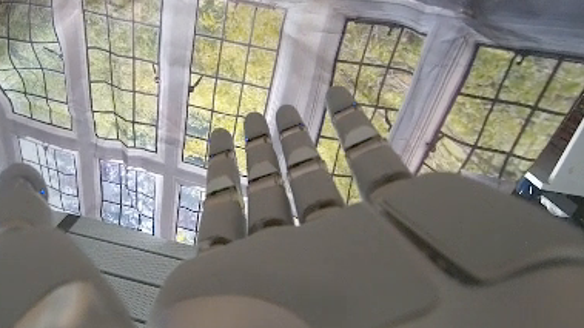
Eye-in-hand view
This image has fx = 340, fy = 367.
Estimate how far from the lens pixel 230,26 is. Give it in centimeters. 62.2
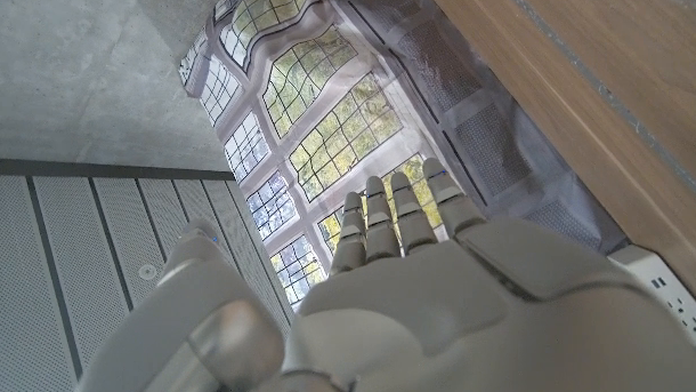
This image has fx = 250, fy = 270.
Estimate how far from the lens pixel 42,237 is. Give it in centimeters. 96.5
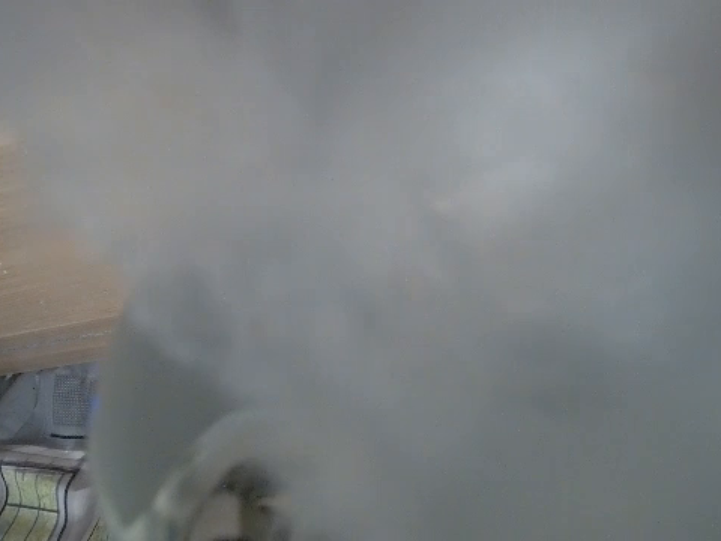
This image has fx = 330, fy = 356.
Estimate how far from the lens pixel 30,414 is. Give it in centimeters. 66.8
